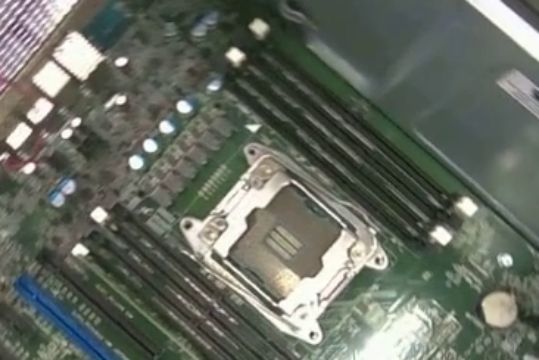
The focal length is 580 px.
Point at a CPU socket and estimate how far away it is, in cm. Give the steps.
Location: (282, 241)
Edges: (228, 191), (340, 289)
Size in pixels = √((340 - 228)² + (289 - 191)²) = 149 px
Physical size ≈ 8.3 cm
Distance = focal length · physical size / size in pixels = 580 · 8.3 / 149 = 32.3 cm
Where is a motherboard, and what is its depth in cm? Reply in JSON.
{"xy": [215, 251], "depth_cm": 32.6}
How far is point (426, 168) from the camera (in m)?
0.325
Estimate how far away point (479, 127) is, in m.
0.264
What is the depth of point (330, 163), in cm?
32.3
